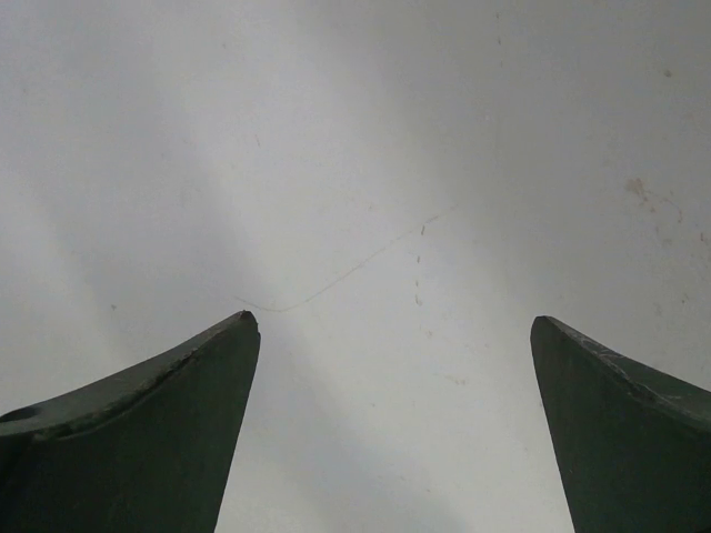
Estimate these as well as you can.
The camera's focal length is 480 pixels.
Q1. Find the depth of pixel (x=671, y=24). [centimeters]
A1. 27

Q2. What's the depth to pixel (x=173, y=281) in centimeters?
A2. 35

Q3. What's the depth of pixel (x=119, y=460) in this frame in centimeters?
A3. 8

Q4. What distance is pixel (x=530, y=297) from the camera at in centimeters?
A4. 31

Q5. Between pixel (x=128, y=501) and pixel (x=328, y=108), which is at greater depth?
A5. pixel (x=328, y=108)

